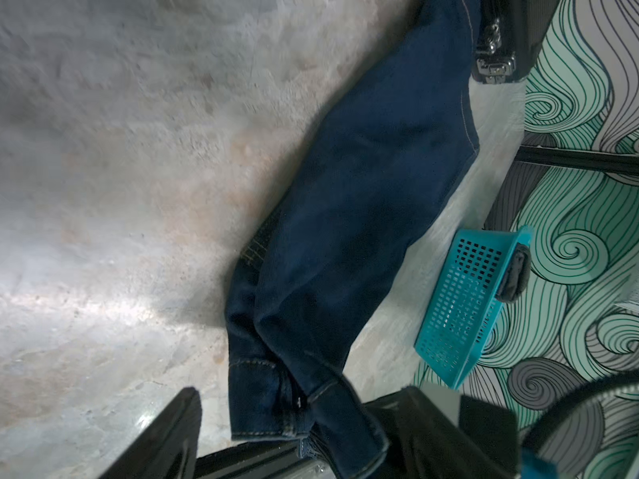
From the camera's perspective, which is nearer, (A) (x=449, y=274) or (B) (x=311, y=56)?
(B) (x=311, y=56)

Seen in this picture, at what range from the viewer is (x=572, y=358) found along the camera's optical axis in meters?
0.666

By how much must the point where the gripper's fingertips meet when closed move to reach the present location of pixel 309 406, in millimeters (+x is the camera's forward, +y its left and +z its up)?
(80, 0, -51)

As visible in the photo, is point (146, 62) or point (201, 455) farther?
point (201, 455)

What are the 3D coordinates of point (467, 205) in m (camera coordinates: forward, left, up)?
(0.548, -0.286, 0.061)

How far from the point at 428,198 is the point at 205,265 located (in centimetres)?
26.7

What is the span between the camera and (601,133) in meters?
0.663

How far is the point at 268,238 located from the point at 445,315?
0.467 m

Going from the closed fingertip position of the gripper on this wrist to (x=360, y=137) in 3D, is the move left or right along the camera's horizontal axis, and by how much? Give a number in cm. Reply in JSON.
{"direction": "right", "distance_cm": 3.9}

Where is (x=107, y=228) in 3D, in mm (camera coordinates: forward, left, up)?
(130, 110, 5)

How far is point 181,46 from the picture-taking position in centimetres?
13.1

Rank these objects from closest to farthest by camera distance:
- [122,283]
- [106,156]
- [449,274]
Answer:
[106,156]
[122,283]
[449,274]

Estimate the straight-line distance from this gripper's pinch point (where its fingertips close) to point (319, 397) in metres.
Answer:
0.092

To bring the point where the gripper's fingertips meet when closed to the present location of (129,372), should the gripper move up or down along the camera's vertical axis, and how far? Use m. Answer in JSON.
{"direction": "down", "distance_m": 0.028}

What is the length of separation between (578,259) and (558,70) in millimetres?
404

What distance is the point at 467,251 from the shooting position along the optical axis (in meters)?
0.530

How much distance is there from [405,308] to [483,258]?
0.557ft

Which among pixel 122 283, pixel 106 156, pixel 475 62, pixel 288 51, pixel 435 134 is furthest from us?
pixel 475 62

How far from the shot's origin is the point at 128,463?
0.057 metres

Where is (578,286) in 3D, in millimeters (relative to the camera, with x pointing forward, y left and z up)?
(683, -609, -105)

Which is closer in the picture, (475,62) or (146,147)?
(146,147)

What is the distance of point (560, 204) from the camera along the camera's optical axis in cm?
72.6

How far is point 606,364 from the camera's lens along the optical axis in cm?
63.3

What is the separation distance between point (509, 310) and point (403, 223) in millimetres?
622

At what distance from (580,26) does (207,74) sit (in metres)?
0.659

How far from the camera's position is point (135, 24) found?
116 mm

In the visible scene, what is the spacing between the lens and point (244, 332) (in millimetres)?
184
